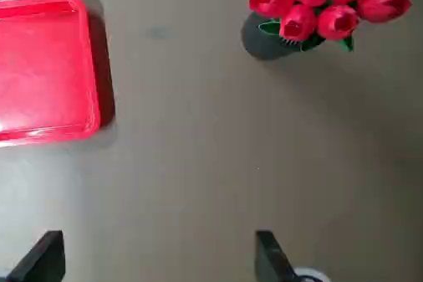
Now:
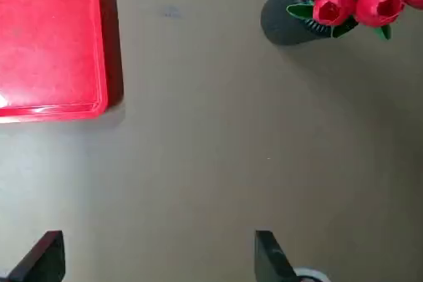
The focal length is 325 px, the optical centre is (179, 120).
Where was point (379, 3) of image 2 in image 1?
[336, 19]
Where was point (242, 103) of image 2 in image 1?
[230, 116]
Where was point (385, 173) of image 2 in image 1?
[371, 176]
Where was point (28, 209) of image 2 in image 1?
[26, 231]
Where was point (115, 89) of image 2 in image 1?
[107, 109]
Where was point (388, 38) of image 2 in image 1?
[351, 50]
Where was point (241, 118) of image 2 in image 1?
[229, 131]
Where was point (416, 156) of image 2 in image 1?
[399, 158]
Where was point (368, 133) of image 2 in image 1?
[351, 138]
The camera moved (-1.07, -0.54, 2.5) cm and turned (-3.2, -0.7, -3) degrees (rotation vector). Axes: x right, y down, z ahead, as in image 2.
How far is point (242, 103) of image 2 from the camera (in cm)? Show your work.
In image 1: (230, 116)
Lens distortion: small
Without the rotation = (230, 116) rotated by (3.2, 0.7, 3) degrees = (235, 101)
Disparity in x = 235 - 242 = -7 px, too small to triangulate
Estimated depth: about 59.8 cm
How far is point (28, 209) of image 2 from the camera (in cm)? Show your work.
In image 1: (26, 231)
Lens distortion: small
Without the rotation = (26, 231) rotated by (3.2, 0.7, 3) degrees = (28, 203)
Disparity in y = 203 - 209 = -6 px, too small to triangulate
Estimated depth: about 64.6 cm
